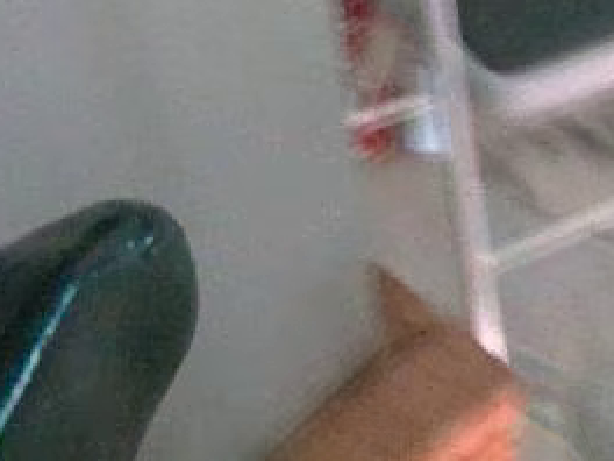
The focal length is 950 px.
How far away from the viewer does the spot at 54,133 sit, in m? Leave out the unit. 0.469
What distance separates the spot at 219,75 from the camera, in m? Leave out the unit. 0.525
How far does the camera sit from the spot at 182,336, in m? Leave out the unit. 0.106
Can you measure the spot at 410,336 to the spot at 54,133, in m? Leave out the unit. 0.425
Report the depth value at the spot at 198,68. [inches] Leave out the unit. 20.2
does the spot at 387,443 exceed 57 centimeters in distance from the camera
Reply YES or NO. YES
